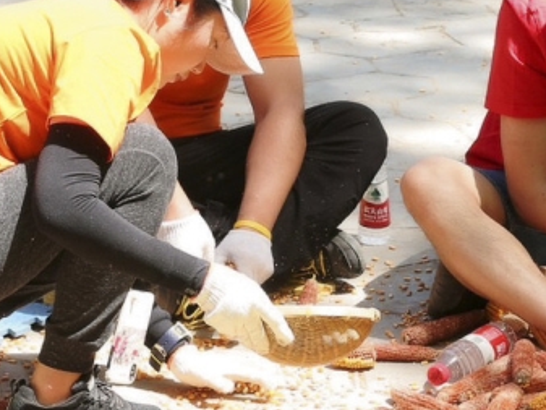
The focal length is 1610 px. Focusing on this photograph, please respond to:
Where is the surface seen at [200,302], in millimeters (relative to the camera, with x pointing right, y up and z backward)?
(-158, -212, -3525)

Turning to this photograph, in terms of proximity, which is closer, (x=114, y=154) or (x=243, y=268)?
(x=114, y=154)

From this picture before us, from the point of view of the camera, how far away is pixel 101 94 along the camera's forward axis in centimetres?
341

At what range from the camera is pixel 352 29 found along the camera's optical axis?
7.11 m

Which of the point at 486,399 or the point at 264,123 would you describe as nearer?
the point at 486,399

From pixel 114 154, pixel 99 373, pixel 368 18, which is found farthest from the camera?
pixel 368 18

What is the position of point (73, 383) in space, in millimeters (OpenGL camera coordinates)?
(-472, -424, -3859)

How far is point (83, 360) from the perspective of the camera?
12.5 ft

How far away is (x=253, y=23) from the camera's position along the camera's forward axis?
462 centimetres

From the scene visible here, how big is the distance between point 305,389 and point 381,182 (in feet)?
3.60

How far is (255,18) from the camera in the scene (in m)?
4.60

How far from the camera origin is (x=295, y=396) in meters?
4.12

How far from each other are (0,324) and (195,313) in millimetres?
532

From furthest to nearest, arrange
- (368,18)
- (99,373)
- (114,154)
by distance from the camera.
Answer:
(368,18)
(99,373)
(114,154)

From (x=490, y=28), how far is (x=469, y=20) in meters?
0.17

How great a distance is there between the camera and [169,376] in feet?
14.1

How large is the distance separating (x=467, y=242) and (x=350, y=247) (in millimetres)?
595

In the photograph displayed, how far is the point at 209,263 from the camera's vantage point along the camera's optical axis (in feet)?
11.5

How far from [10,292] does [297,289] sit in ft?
3.96

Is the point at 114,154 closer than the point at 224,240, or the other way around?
the point at 114,154

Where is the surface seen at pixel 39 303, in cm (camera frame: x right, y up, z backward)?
(-67, -28, -468)

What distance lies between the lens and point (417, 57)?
6721 millimetres

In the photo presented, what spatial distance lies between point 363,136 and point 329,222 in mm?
290
